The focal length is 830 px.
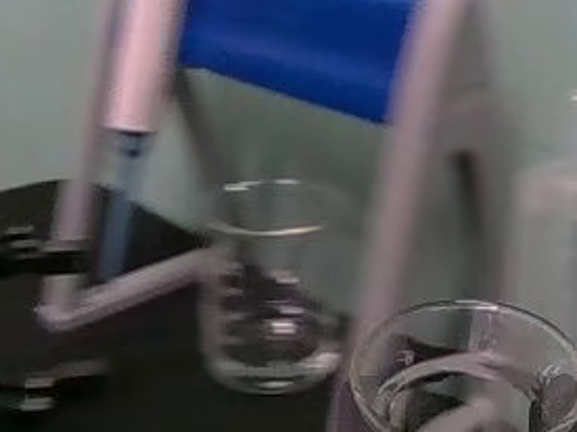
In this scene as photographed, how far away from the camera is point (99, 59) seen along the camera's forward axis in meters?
0.562

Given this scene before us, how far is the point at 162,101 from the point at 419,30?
206 mm

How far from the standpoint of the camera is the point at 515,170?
18.94 inches

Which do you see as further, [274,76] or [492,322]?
[274,76]

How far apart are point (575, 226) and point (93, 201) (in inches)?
13.40

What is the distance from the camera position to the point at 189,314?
644 mm

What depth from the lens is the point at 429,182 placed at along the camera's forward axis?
1.296ft

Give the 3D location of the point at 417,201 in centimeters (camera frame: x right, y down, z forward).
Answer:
(6.2, -0.7, 39.3)

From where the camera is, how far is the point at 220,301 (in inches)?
21.18

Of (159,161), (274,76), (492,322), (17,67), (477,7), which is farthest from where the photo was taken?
(17,67)

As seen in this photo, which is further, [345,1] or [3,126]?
[3,126]

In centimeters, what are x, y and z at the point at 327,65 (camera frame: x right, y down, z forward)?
(2.1, -8.0, 43.4)

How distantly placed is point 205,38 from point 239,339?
0.625ft

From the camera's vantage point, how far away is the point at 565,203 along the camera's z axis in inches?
15.18

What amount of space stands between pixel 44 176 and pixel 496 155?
69.0cm

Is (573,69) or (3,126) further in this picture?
(3,126)

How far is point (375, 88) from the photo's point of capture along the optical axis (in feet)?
1.345

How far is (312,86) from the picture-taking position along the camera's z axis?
0.442 metres

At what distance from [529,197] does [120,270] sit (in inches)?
16.11

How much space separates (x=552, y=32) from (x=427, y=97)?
108 millimetres

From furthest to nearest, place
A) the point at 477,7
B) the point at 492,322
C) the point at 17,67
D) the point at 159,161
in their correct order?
the point at 17,67
the point at 159,161
the point at 477,7
the point at 492,322

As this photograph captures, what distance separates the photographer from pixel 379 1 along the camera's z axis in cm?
40.9

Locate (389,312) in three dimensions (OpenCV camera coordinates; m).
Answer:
(0.050, 0.047, 0.404)
